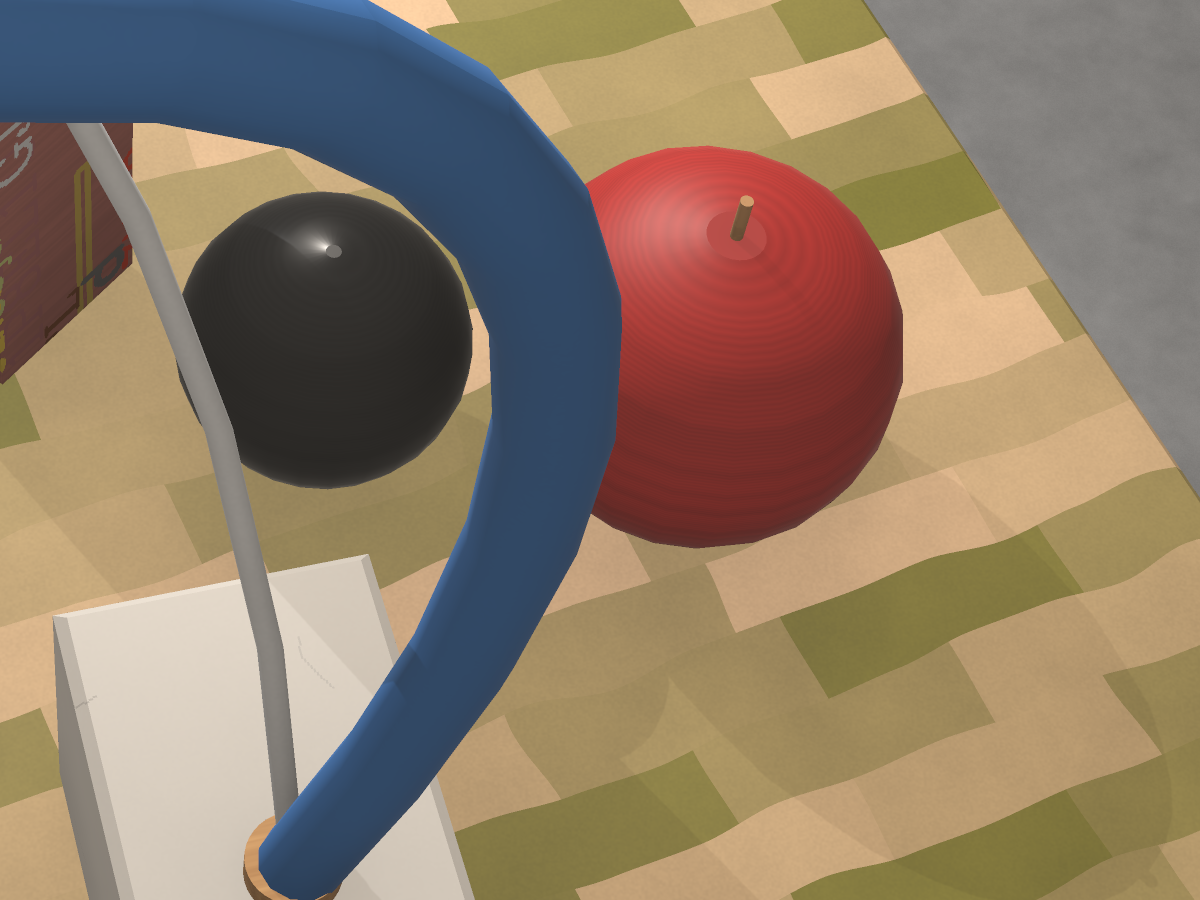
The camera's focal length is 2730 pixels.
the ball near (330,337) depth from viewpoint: 495 mm
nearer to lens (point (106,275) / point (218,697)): Point (218,697)
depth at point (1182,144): 1705 mm
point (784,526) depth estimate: 518 mm
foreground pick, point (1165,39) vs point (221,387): Point (221,387)
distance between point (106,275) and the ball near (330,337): 78 mm
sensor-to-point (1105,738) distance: 534 mm
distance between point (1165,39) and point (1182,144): 86 mm
